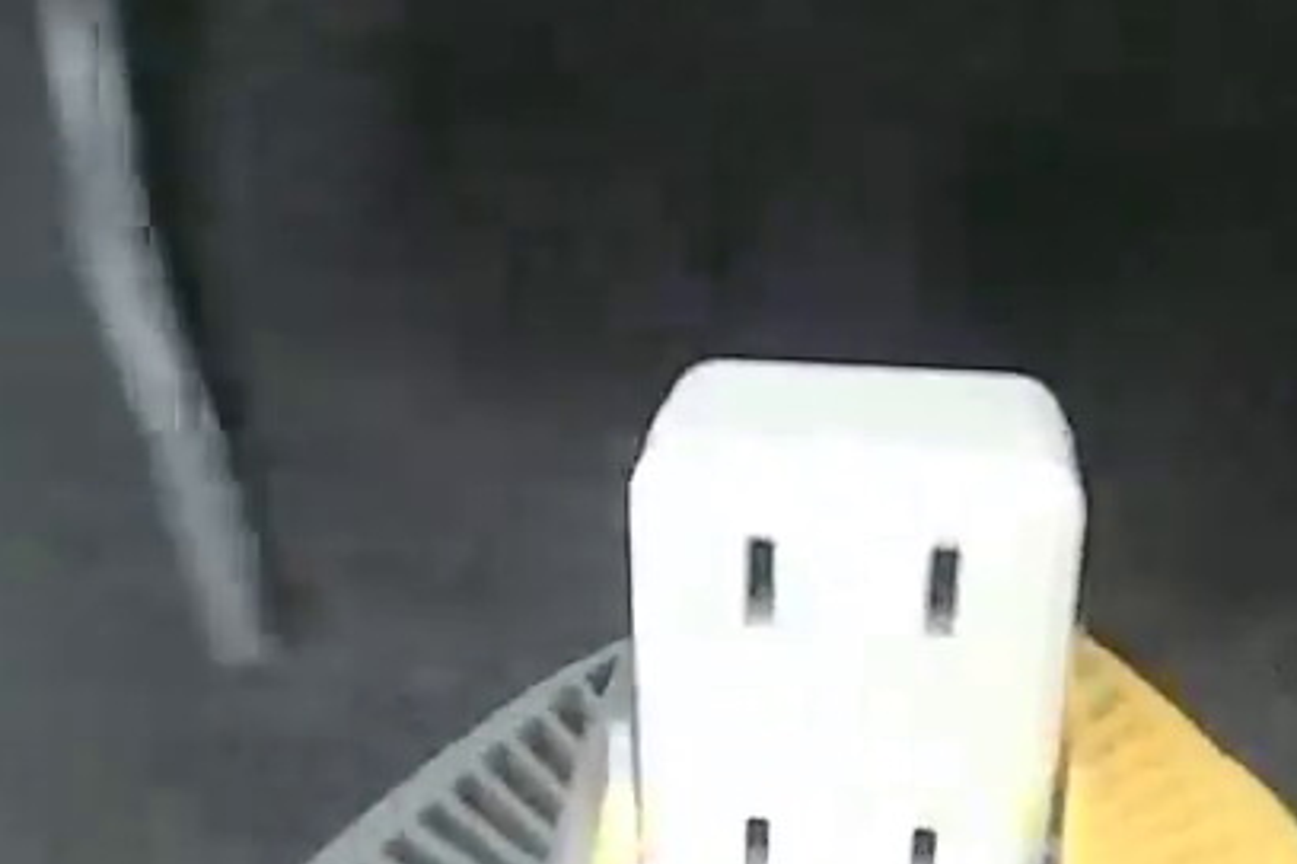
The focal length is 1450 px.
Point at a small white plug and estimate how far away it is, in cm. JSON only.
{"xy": [852, 530], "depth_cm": 10.2}
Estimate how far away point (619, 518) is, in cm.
15.5
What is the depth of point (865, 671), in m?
0.11
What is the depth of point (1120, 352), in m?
0.14
